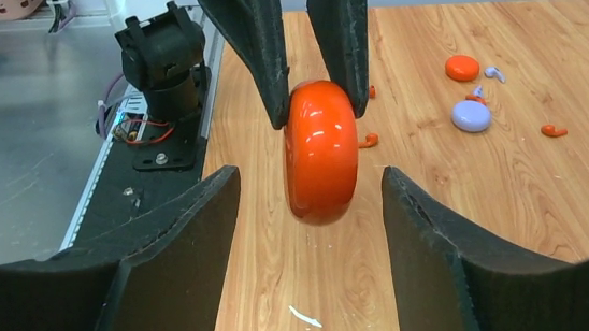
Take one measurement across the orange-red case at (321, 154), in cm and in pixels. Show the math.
Physical size ≈ 4.5 cm
Edge pixels: (321, 80), (321, 222)
Apparent size = 222 − 80 = 142 px
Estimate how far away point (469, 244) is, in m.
0.082
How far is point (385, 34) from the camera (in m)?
0.707
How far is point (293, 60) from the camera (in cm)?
65.2
